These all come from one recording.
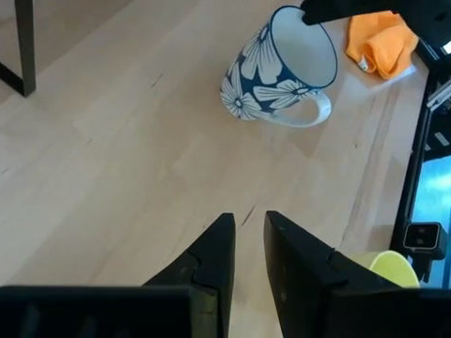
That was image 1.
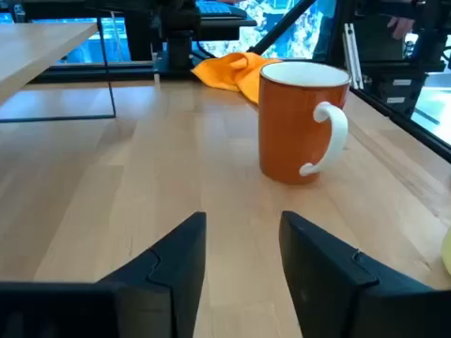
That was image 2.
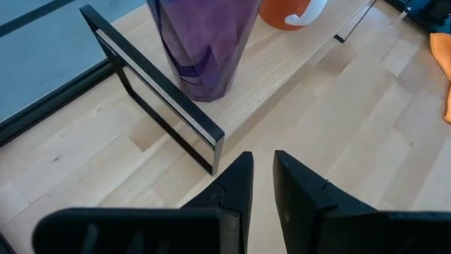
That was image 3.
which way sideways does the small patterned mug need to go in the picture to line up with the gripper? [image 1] left
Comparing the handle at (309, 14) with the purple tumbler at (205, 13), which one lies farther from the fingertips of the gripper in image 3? handle
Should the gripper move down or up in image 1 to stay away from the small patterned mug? down
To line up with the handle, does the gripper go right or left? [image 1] right
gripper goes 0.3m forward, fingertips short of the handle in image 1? no
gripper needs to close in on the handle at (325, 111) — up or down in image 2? up
